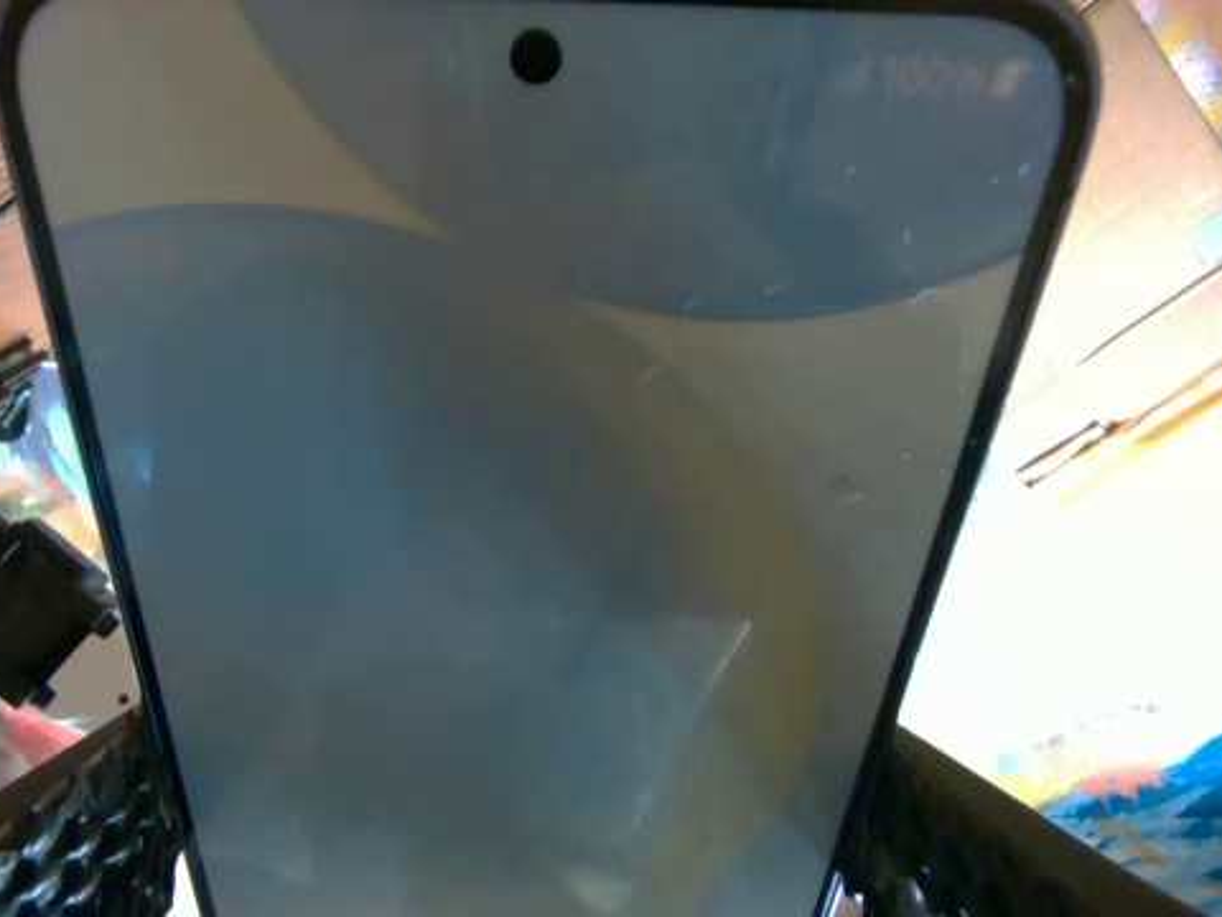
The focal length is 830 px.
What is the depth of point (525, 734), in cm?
8.3
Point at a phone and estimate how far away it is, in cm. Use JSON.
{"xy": [538, 281], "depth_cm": 6.4}
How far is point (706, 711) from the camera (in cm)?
8.1
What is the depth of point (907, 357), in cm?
6.5
